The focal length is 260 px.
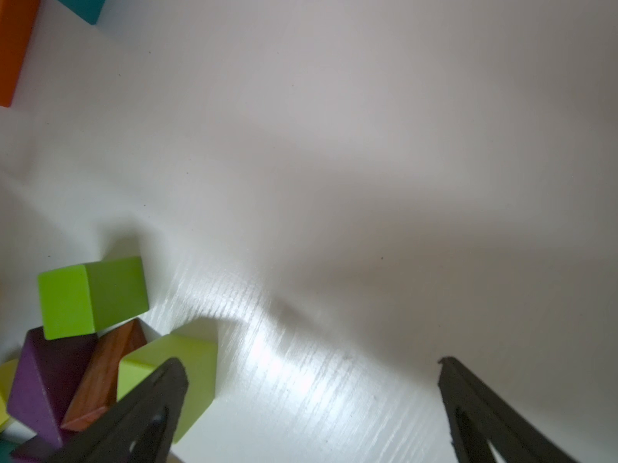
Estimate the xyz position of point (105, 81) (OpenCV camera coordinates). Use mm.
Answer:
(-115, -79, 143)

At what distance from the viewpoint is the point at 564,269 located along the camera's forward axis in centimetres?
11.1

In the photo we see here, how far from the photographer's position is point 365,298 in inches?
4.85

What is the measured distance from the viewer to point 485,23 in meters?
0.115

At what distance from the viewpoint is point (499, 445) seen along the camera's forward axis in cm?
6.9

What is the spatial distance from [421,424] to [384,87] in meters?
0.145

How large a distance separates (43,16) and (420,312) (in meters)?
0.263

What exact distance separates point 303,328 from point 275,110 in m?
0.101

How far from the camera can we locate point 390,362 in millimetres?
122

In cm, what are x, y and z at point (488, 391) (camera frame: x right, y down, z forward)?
(5.3, 4.4, 7.9)

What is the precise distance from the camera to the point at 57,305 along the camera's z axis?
11.6 centimetres

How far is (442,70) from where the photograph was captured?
117mm

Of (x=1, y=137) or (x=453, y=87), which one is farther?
(x=1, y=137)

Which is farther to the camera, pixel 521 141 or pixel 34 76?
pixel 34 76

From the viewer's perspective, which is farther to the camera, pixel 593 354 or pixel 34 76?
pixel 34 76

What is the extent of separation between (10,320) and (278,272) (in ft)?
0.564

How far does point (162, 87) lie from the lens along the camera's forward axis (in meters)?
0.137

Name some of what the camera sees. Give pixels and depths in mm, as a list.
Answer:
- purple wedge [46, 385]: 120 mm
- brown wedge [107, 376]: 123 mm
- paler green cube [198, 377]: 119 mm
